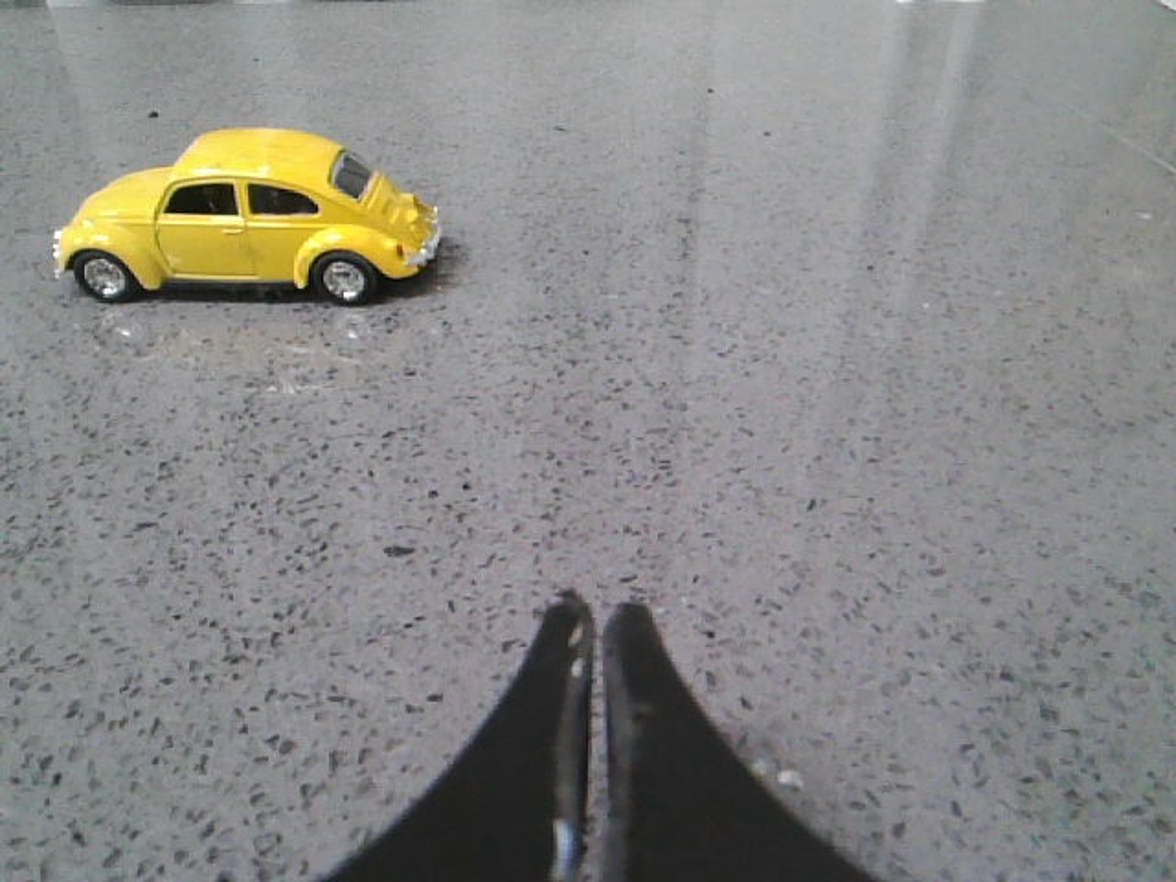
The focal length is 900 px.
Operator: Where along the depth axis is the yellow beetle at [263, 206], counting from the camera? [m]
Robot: approx. 0.257 metres
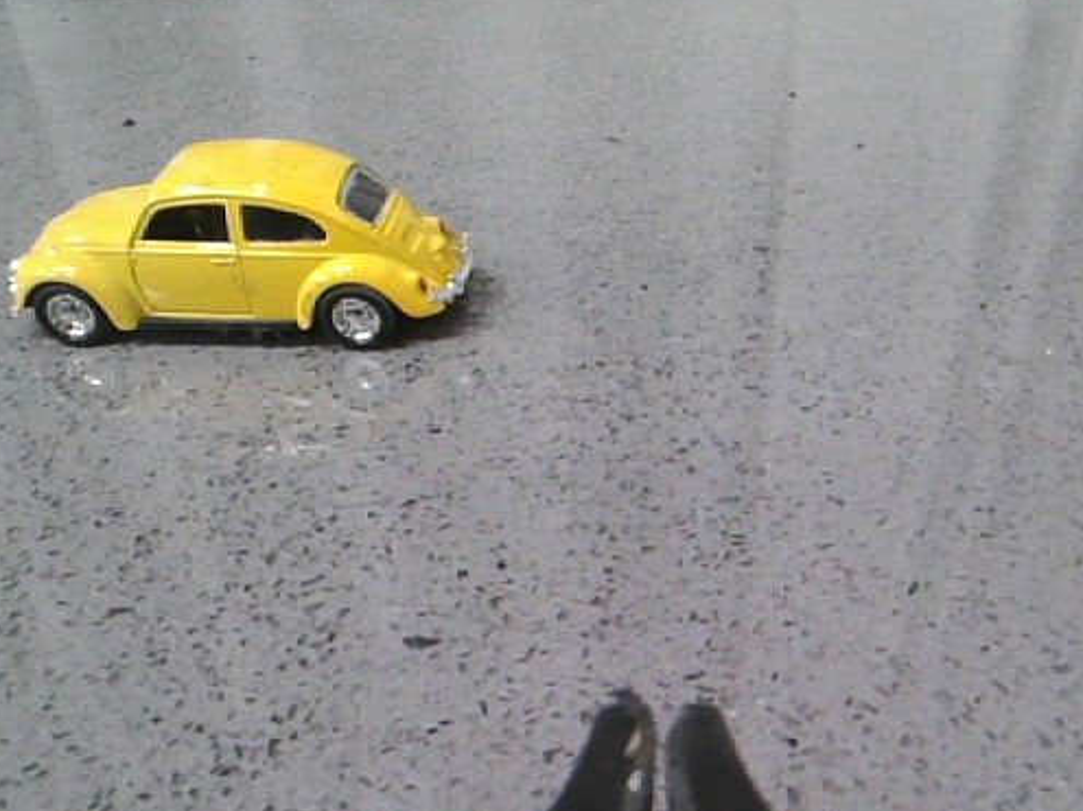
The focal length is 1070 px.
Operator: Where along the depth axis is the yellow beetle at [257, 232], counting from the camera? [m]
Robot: approx. 0.256 metres
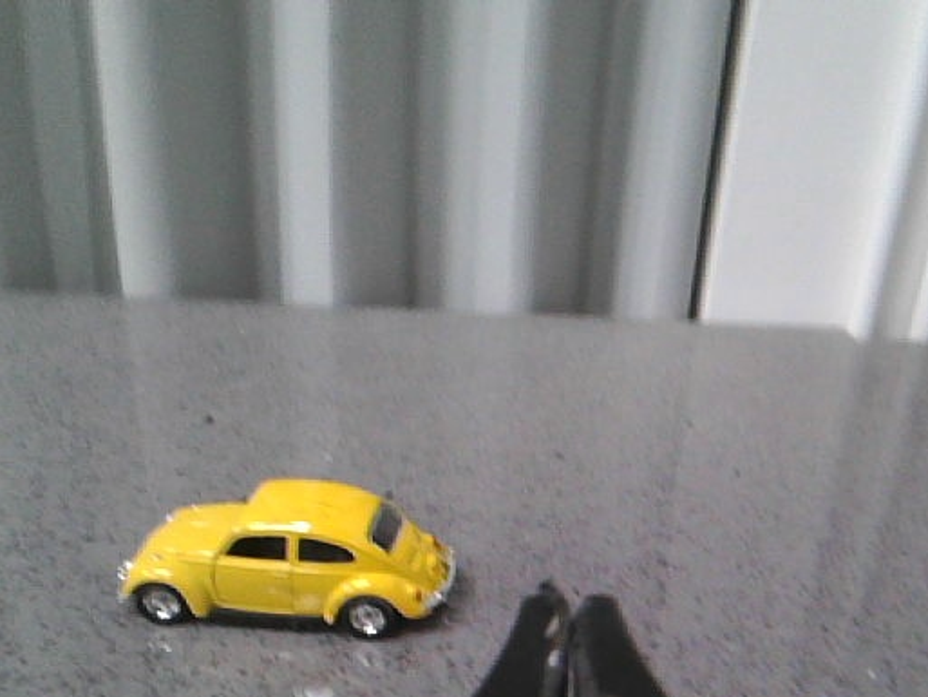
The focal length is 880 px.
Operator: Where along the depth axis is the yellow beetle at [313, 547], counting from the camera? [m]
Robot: approx. 0.297 metres
